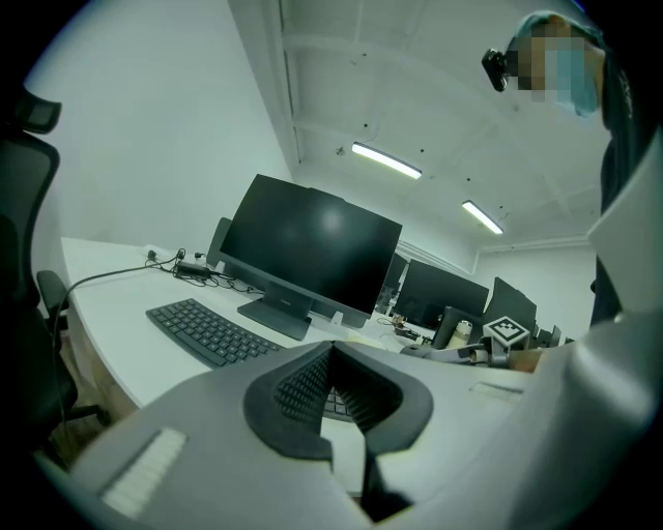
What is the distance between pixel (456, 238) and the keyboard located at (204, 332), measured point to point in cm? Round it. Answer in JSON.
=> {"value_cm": 460}
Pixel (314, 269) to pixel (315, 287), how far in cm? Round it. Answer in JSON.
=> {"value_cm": 5}
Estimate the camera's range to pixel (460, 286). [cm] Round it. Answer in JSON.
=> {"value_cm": 83}
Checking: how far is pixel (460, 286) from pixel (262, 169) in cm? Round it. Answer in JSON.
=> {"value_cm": 272}
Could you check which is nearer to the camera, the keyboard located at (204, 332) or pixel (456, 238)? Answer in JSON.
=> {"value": "keyboard located at (204, 332)"}
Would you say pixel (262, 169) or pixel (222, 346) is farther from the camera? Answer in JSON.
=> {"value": "pixel (262, 169)"}
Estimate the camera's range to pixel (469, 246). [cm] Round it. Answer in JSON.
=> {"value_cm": 327}
